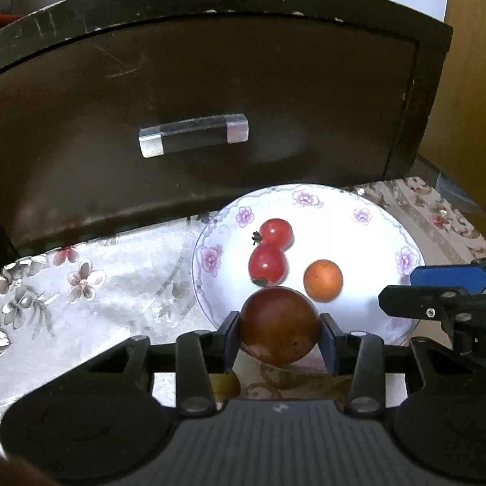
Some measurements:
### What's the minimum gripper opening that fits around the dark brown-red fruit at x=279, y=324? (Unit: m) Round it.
0.04m.

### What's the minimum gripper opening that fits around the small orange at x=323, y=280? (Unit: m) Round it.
0.03m.

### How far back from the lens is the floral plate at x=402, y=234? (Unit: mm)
237mm.

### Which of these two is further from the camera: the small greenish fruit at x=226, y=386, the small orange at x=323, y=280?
The small orange.

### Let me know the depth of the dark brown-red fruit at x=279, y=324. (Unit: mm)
125mm.

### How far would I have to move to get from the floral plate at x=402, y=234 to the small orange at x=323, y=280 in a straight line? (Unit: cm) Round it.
9cm.

